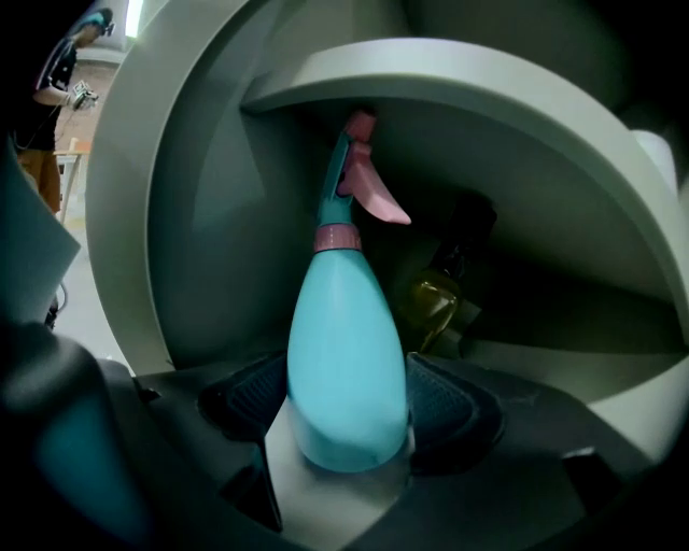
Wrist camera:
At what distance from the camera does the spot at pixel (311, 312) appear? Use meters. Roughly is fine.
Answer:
The z-distance from the camera to the spot at pixel (311, 312) is 0.08 m.
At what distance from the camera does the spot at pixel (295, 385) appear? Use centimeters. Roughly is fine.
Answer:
Measured from the camera, the spot at pixel (295, 385) is 7 cm away.
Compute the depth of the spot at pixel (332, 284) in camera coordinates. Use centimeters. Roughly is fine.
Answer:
Along the camera's viewing axis, the spot at pixel (332, 284) is 8 cm out.
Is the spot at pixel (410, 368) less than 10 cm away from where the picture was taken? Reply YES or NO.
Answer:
YES
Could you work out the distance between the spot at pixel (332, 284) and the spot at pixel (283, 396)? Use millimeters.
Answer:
The distance separating the spot at pixel (332, 284) and the spot at pixel (283, 396) is roughly 71 mm.
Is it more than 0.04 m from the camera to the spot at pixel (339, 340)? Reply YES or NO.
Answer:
YES
